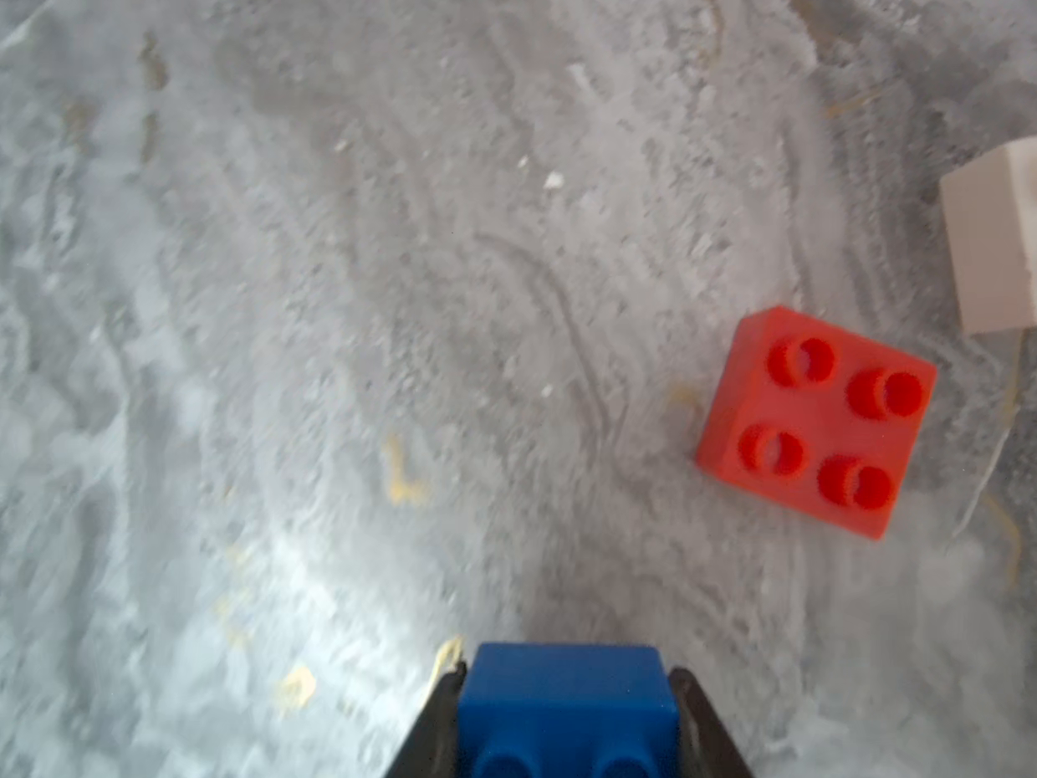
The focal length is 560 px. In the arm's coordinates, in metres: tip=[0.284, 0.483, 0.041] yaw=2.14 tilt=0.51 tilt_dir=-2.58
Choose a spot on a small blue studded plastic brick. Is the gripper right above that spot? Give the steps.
Small blue studded plastic brick: pixel (565, 769)
Going straight down, the gripper lands at: (574, 706)
Error right in the image ≈ -0.001 m
Error up in the image ≈ 0.001 m
Image right, in the arm's axes = (cos(yaw), sin(yaw)) = (cos(2.14), sin(2.14)) = (-0.539, 0.842)
Image up, in the arm's axes = (-sin(yaw), cos(yaw)) = (-0.842, -0.539)
Move = error right · image right + error up · image up = -0.001 · (-0.539, 0.842) + 0.001 · (-0.842, -0.539) = (0.000, -0.001) m
Goal = tip + move = (0.284, 0.483) + (0.000, -0.001) = (0.284, 0.482) m
Length of the move = √(0.000² + (-0.001)²) = 0.001 m
Lined up (within 0.02 m)? 0.001 < 0.02, so yes
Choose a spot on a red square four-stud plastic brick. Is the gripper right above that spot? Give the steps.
Red square four-stud plastic brick: pixel (814, 419)
Going straight down, the gripper lands at: (574, 706)
Error right in the image ≈ 0.044 m
Error up in the image ≈ 0.046 m
Image right, in the arm's axes = (cos(yaw), sin(yaw)) = (cos(2.14), sin(2.14)) = (-0.539, 0.842)
Image up, in the arm's axes = (-sin(yaw), cos(yaw)) = (-0.842, -0.539)
Move = error right · image right + error up · image up = 0.044 · (-0.539, 0.842) + 0.046 · (-0.842, -0.539) = (-0.062, 0.012) m
Goal = tip + move = (0.284, 0.483) + (-0.062, 0.012) = (0.222, 0.495) m
Length of the move = √((-0.062)² + 0.012²) = 0.063 m
Lined up (within 0.02 m)? 0.063 ≥ 0.02, so no
